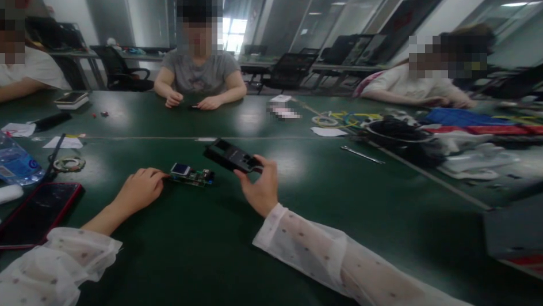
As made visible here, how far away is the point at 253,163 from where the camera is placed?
1.198 ft

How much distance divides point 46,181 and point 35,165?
0.180ft

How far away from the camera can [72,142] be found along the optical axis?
14.79 inches

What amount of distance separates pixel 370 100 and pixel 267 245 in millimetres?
1611

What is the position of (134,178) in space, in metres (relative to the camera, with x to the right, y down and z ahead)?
(-0.267, 0.065, 0.292)

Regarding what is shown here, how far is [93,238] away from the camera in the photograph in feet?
0.514

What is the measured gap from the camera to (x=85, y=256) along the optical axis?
14.0cm

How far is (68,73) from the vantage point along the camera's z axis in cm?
181.4

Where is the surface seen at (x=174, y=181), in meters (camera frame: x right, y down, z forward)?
(-0.206, 0.081, 0.355)

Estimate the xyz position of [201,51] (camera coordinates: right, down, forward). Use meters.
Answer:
(-0.365, -0.720, 0.970)

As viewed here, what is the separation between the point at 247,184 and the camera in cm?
34.4

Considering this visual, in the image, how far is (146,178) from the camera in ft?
0.973

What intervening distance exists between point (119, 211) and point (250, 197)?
0.236 m

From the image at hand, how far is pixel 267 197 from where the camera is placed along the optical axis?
331mm

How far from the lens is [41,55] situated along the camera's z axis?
0.668 m
